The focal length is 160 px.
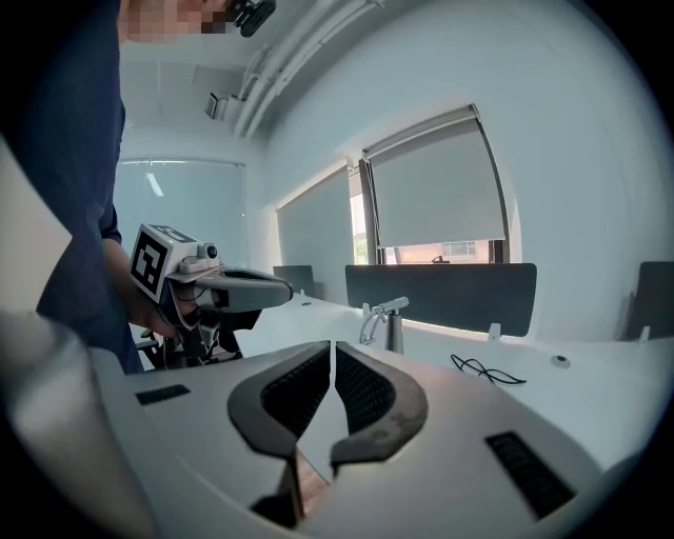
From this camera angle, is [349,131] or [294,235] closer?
[349,131]

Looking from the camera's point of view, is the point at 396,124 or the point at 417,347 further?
the point at 396,124

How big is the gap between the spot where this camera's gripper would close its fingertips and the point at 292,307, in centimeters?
96.7

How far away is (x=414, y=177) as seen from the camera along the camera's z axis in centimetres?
78.5

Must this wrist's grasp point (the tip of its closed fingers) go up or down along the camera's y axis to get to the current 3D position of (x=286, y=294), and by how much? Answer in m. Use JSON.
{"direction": "up", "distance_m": 0.023}

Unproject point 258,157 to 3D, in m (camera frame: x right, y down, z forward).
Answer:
(-1.041, -1.473, 1.747)

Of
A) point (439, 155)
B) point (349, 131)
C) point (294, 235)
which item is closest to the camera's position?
point (439, 155)

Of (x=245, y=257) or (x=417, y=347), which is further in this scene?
(x=245, y=257)

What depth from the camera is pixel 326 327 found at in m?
0.69

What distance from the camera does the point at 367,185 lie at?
101.4 centimetres

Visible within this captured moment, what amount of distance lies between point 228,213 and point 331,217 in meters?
1.32

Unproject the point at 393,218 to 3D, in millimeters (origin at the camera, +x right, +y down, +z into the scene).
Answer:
(349, -301, 922)

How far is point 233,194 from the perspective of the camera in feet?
5.33

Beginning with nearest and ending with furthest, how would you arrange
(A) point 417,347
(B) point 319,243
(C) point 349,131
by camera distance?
1. (A) point 417,347
2. (C) point 349,131
3. (B) point 319,243

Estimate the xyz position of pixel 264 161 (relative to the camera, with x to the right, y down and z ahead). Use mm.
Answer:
(-966, -1431, 1805)

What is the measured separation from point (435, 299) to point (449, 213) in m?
0.47

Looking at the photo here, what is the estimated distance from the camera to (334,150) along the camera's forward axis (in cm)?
92.6

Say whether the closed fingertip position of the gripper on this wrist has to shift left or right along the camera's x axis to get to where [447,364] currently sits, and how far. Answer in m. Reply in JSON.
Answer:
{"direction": "right", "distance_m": 0.316}

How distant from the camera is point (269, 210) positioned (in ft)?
6.23

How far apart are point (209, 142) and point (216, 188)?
660 mm

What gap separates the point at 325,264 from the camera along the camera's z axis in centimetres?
130.4

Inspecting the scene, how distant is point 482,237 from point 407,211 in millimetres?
430

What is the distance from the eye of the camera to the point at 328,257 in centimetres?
127.8

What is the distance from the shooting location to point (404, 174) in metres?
0.82

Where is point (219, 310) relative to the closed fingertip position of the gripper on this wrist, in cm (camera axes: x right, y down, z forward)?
(-11.7, -0.8, 3.7)

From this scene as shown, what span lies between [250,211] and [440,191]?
195.0cm

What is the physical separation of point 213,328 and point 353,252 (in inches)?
38.60
